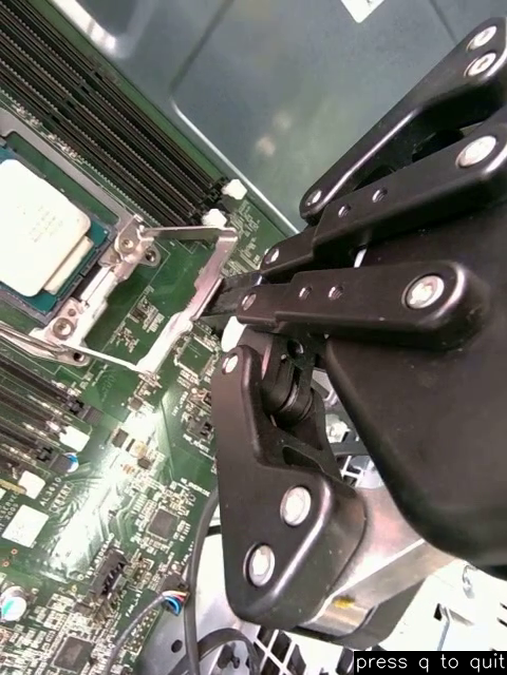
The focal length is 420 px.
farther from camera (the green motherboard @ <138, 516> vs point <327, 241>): The green motherboard @ <138, 516>.
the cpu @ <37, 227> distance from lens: 163mm.
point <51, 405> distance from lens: 167mm.
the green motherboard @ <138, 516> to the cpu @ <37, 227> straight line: 130mm.
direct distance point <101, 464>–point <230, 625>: 122mm.
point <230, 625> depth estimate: 224mm.
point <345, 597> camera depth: 69mm.
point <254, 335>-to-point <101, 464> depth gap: 57mm.
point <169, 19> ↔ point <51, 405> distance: 159mm.
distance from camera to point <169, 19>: 162mm.
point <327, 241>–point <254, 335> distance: 36mm.
